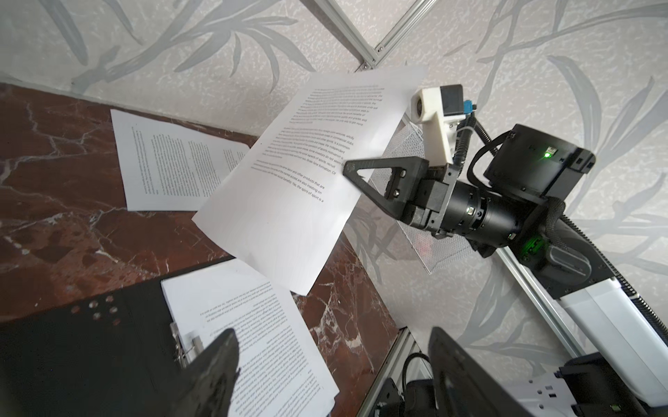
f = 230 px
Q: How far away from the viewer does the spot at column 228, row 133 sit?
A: 645 millimeters
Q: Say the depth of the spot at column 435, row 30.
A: 672 millimeters
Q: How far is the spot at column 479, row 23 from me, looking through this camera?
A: 620 millimeters
